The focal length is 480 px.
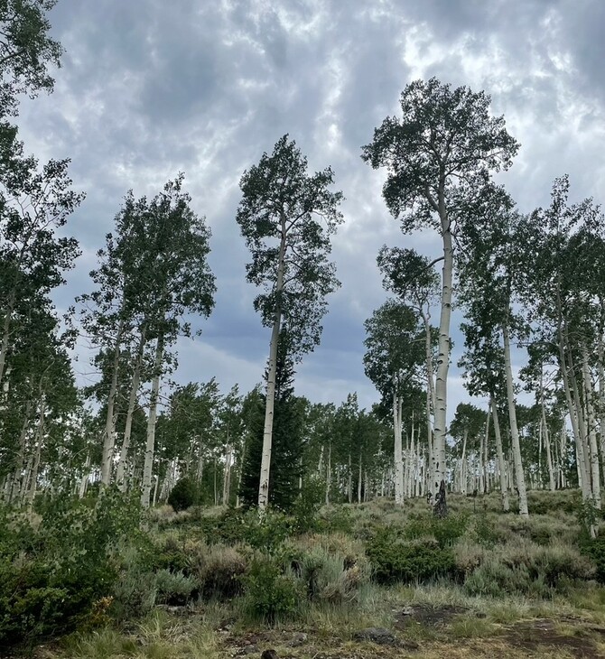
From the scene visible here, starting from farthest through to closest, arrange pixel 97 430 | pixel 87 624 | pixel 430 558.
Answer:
1. pixel 97 430
2. pixel 430 558
3. pixel 87 624

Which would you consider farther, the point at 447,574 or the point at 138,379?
the point at 138,379

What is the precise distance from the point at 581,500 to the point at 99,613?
2311 cm

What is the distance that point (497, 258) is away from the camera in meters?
18.3

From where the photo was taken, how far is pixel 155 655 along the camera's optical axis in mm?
4508

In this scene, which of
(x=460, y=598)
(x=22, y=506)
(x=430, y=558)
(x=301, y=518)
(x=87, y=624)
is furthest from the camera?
(x=301, y=518)

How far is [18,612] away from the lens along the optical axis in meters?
4.29

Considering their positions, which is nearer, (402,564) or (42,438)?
(402,564)

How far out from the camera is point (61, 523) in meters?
5.60

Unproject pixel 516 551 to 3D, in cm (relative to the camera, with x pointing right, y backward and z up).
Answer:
(422, -943, -438)

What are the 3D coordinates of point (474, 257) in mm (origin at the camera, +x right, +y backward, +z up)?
(5930, -16453, 2475)

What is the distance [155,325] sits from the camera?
57.8 ft

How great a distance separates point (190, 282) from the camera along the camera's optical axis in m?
18.8

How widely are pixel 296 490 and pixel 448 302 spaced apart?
11627 millimetres

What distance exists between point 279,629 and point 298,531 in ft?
17.8

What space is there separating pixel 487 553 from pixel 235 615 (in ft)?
18.1

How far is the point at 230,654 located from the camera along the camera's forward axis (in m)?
4.75

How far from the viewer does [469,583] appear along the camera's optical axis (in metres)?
8.09

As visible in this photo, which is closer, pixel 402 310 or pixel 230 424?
pixel 402 310

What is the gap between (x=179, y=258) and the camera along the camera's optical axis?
18.4 metres

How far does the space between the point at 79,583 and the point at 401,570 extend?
5576 millimetres

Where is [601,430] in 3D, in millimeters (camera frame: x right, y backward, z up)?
(12651, -20172, -4255)

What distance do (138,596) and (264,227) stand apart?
1364 centimetres
